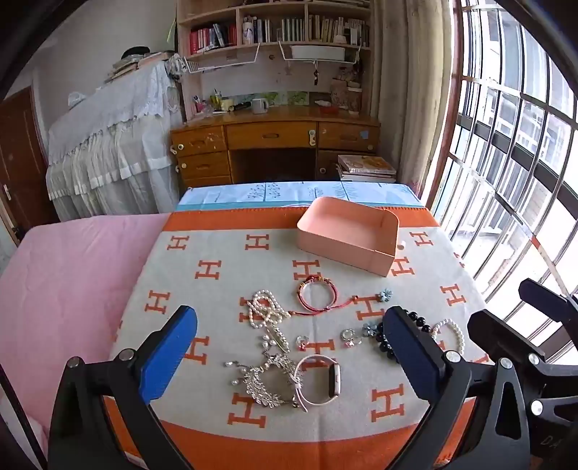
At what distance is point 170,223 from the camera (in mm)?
633

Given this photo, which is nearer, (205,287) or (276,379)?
(276,379)

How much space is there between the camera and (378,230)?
0.462 m

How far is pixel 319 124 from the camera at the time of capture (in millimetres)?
1059

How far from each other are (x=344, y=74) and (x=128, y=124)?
1506mm

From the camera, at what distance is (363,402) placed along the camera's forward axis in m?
0.212

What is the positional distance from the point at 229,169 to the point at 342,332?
3.688 feet

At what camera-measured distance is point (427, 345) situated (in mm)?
69

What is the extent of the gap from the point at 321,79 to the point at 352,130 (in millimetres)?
575

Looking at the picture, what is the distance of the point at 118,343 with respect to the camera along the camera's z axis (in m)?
0.303

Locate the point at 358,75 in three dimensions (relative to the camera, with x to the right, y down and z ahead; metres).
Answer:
(0.478, -1.153, 1.125)

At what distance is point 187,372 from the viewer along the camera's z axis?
26.9 cm

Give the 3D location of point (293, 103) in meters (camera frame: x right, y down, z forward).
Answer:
(0.042, -1.018, 1.368)

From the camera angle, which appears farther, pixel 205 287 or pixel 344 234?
pixel 344 234

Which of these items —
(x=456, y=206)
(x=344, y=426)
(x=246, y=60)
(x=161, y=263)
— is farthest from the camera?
(x=246, y=60)

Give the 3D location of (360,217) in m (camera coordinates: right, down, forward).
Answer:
(0.165, -0.063, 0.483)

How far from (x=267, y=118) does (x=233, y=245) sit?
0.927 meters

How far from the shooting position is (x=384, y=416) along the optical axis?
0.190 meters

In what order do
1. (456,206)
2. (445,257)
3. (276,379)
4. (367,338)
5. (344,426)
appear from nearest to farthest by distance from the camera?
(344,426)
(276,379)
(367,338)
(445,257)
(456,206)

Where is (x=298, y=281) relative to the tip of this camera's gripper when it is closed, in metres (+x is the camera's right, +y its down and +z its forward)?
(0.020, 0.029, 0.261)

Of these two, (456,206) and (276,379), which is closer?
(276,379)

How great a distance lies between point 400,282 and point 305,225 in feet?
0.769

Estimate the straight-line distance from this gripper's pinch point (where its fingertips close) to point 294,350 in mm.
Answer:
194

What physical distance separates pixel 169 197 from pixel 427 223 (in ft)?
4.376

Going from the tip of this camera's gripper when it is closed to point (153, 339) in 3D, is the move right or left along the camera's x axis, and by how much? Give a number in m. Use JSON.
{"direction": "left", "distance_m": 0.055}

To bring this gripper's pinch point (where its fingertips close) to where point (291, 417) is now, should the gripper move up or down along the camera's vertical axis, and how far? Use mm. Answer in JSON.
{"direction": "down", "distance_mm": 174}

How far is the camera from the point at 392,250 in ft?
1.245
